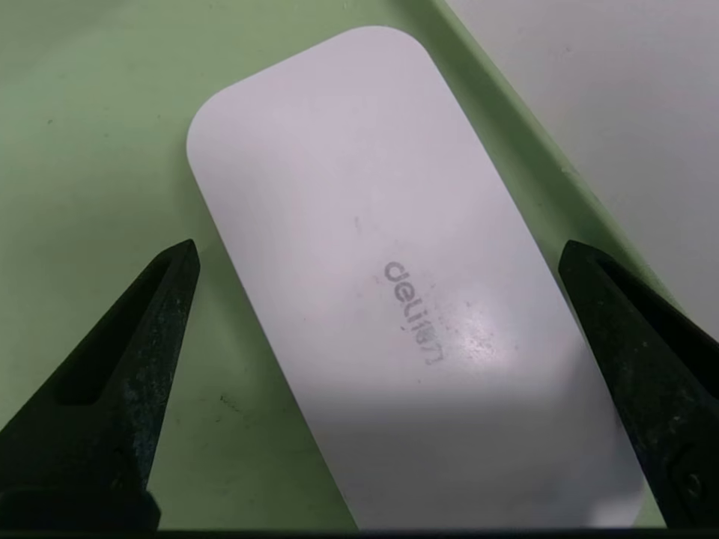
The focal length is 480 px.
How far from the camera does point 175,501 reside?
0.13 meters

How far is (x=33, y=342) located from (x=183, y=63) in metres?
0.09

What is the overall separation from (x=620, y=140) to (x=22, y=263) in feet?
0.58

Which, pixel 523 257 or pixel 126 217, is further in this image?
pixel 126 217

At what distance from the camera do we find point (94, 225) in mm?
135

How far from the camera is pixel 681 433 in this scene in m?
0.08

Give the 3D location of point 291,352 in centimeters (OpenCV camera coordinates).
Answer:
(-1.5, 1.8, 10.3)

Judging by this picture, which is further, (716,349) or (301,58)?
(301,58)

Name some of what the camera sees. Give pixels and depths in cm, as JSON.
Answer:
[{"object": "white oblong case", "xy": [386, 248], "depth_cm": 10.5}]

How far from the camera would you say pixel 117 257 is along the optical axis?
0.13 meters

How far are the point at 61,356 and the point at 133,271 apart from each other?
0.03m

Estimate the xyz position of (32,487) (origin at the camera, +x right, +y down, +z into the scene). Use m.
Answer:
(-0.042, 0.028, 0.060)

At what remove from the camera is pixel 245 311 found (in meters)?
0.13

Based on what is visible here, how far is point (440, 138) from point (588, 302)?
0.161 ft

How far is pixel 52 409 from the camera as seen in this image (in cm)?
7.1

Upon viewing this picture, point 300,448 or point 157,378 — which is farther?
point 300,448

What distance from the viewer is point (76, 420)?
0.07 metres

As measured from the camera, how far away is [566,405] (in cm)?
10.5
